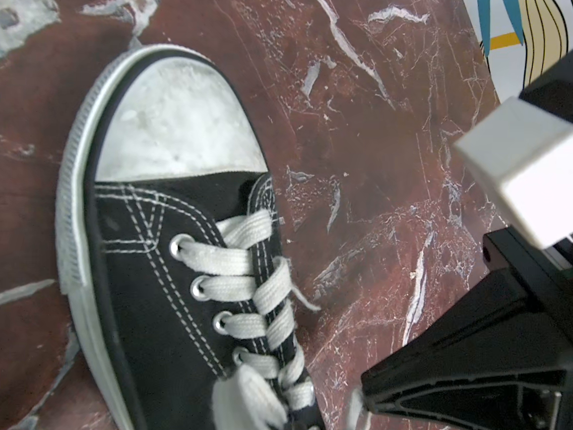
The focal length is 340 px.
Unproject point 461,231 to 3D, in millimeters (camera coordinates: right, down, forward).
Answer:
(181, 17, 352)

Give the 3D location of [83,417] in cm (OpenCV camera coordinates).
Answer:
(-7.7, 7.2, 12.2)

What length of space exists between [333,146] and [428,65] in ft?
0.647

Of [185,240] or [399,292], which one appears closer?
[185,240]

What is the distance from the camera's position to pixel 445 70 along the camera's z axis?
15.70 inches

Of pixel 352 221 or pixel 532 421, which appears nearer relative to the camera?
pixel 532 421

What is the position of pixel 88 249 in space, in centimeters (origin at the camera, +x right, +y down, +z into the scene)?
(-6.8, 1.1, 11.4)

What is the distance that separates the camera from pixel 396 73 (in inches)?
12.83

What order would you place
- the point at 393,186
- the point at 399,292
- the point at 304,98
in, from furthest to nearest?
the point at 393,186 > the point at 399,292 > the point at 304,98

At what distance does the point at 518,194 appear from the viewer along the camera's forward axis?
0.087m

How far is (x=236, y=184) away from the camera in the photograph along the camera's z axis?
0.138 metres

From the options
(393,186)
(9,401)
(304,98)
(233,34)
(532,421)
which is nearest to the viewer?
(9,401)

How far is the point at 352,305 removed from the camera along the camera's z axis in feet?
0.748

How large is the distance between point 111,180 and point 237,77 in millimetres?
112

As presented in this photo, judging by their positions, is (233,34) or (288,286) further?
(233,34)

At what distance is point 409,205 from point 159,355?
24.2 centimetres

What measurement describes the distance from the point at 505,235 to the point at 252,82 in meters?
0.157

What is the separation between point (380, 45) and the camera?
31.7cm

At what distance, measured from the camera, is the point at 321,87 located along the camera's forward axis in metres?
0.252

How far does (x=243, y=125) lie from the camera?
0.148 meters

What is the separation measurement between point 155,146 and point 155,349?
0.068 meters

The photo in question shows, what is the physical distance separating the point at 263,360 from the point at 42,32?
15.3cm

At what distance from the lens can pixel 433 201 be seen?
0.325 meters
